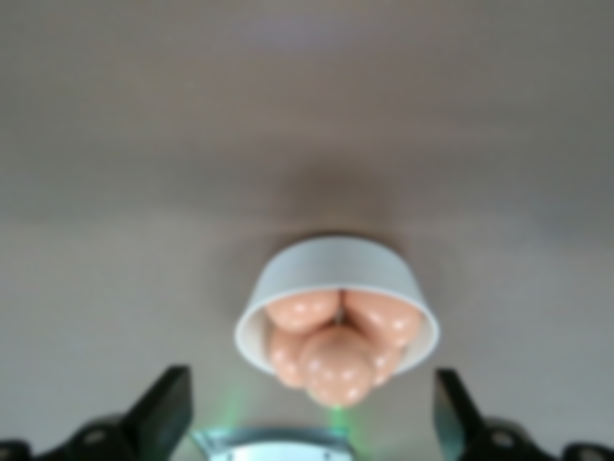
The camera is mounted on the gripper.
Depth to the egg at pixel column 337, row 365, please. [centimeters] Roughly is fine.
21 cm
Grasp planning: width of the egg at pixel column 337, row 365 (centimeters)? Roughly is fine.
4 cm
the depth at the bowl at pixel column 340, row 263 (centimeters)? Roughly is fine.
21 cm
